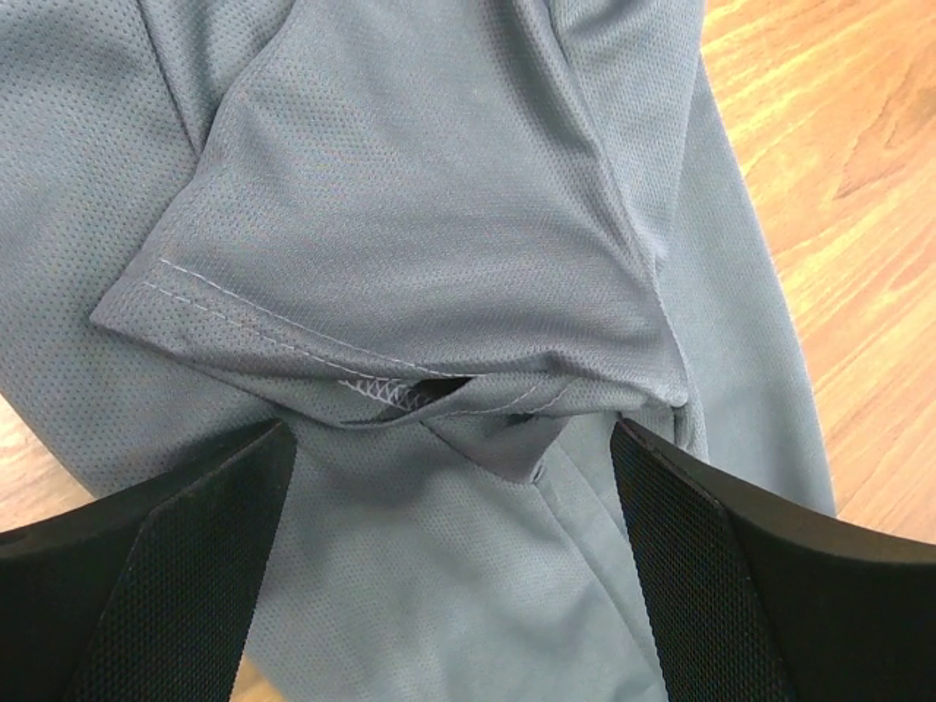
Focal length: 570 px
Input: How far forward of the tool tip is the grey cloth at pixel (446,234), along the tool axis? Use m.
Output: 0.043 metres
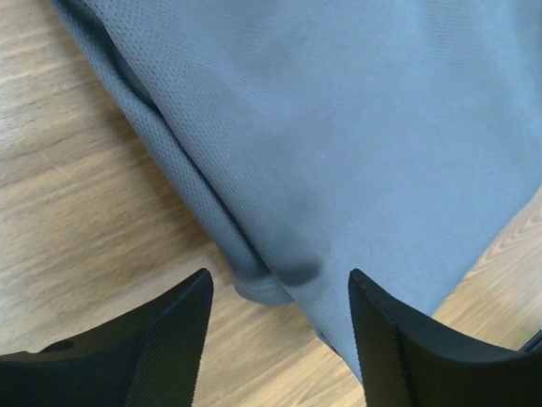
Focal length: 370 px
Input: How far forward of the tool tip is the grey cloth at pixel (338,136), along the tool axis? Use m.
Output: 0.049 metres
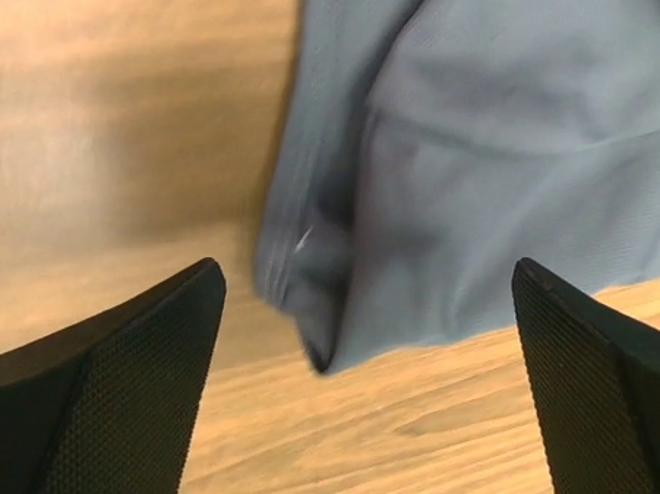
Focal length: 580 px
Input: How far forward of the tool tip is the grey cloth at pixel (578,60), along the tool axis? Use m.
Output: 0.069 metres
